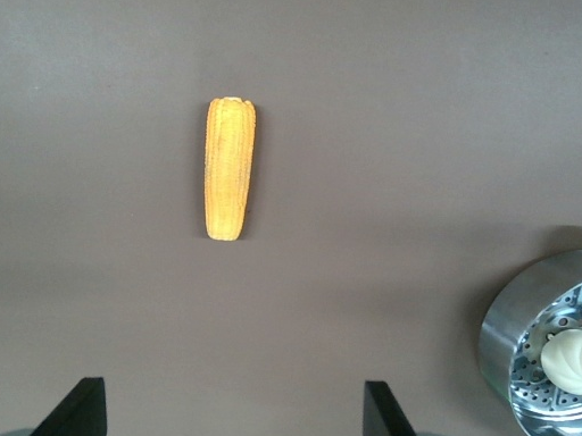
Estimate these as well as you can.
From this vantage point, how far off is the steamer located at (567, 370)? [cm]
53.9
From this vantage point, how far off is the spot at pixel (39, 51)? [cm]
46.9
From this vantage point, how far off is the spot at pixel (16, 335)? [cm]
53.8
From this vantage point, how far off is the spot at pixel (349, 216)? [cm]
52.4
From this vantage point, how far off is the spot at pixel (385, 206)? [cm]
52.3
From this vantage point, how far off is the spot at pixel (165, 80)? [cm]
48.2
